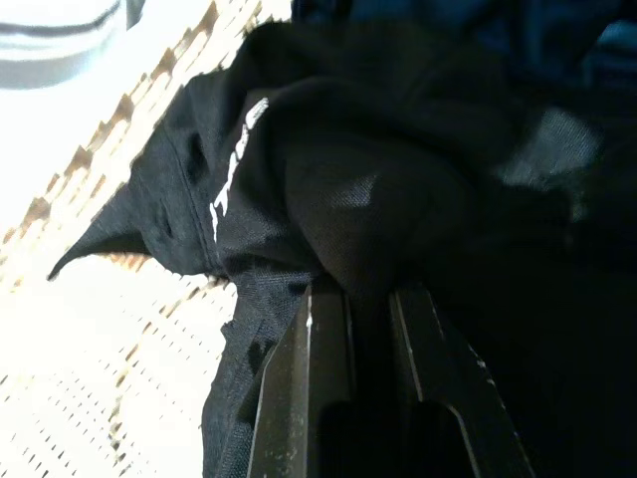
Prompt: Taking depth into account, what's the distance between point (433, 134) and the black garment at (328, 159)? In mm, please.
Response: Around 29 mm.

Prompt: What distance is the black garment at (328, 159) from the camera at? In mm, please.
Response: Approximately 91 mm.

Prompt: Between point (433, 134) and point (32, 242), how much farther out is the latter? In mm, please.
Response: About 41 mm.

